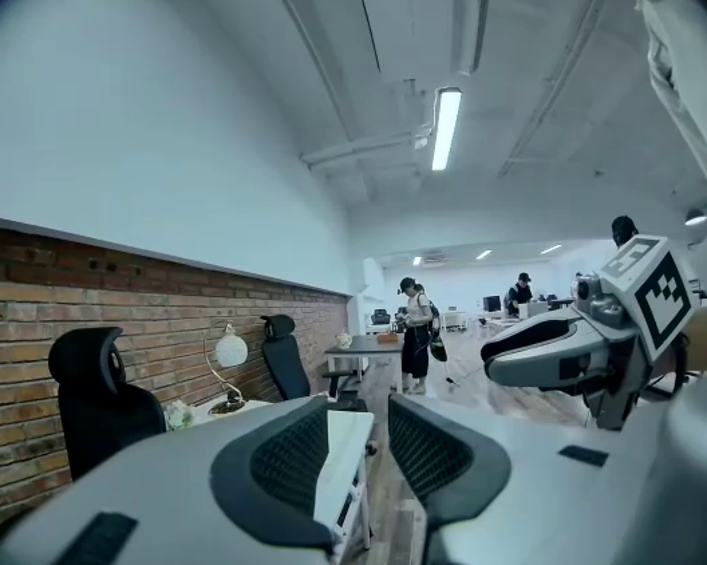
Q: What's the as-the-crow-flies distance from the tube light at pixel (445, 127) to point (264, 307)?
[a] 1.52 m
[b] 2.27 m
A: b
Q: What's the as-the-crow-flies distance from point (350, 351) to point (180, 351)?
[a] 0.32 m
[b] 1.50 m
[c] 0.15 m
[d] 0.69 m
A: b
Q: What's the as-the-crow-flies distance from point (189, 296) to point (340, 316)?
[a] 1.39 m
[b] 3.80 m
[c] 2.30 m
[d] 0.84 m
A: c
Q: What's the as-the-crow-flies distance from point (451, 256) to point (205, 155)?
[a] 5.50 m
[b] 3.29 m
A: a
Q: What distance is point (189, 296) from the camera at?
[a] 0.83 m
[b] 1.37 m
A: a
